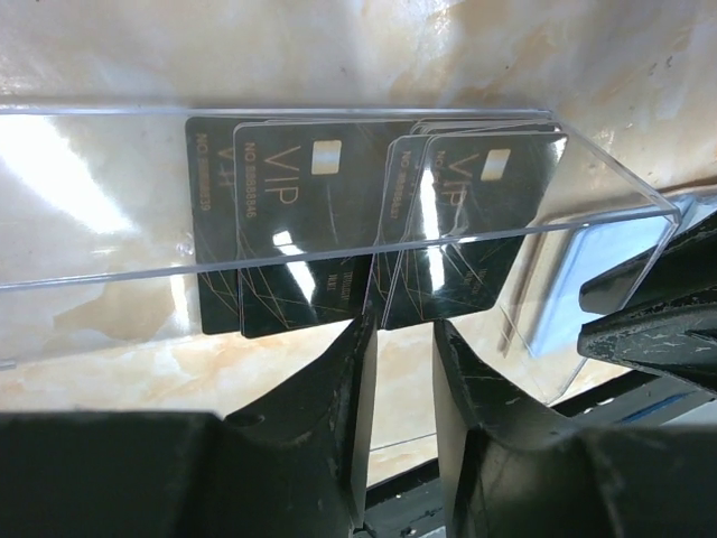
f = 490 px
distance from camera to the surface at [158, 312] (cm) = 17.6
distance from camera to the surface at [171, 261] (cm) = 16.3
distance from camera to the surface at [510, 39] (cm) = 14.3
